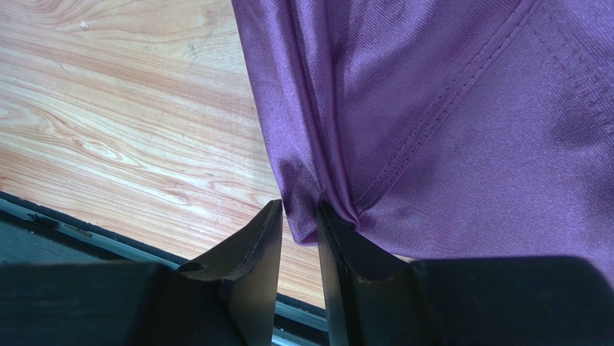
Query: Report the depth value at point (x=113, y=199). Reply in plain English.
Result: Relative to the camera, point (x=113, y=199) sits at a depth of 20.7 cm.
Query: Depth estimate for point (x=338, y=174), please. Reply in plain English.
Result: The camera depth at point (x=338, y=174) is 13.2 cm.
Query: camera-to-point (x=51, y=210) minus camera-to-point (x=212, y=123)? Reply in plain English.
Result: The additional distance from the camera to point (x=51, y=210), beyond point (x=212, y=123), is 9.8 cm.
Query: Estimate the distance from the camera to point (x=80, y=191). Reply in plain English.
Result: The camera's distance to point (x=80, y=191) comes out to 21.4 cm.
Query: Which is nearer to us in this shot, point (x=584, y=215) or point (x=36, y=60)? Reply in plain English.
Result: Weighing point (x=584, y=215) against point (x=36, y=60) for camera distance, the nearer is point (x=584, y=215).
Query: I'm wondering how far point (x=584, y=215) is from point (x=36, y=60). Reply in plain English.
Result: Point (x=36, y=60) and point (x=584, y=215) are 26.3 cm apart.
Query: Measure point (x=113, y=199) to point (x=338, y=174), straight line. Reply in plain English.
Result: The actual distance between point (x=113, y=199) and point (x=338, y=174) is close to 16.3 cm.
